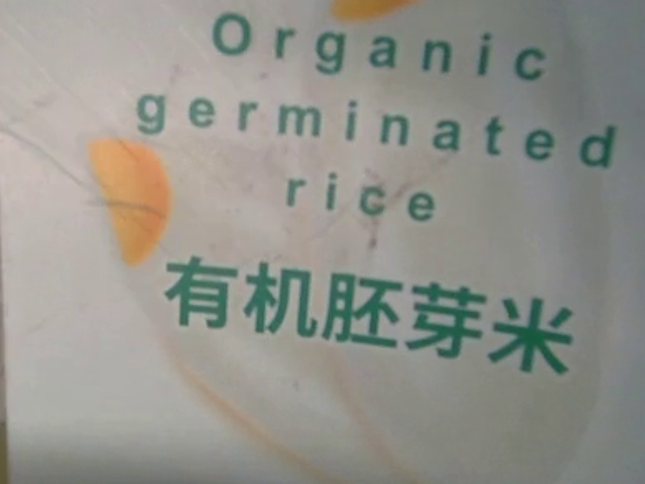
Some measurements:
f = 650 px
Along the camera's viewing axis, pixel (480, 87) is 2.0 in out.
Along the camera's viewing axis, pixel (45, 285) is 2.2 in out.
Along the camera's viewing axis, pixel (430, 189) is 2.0 in out.
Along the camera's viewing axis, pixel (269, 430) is 2.2 in out.
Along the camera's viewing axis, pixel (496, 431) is 2.2 in out.
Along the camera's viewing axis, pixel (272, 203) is 2.0 in out.
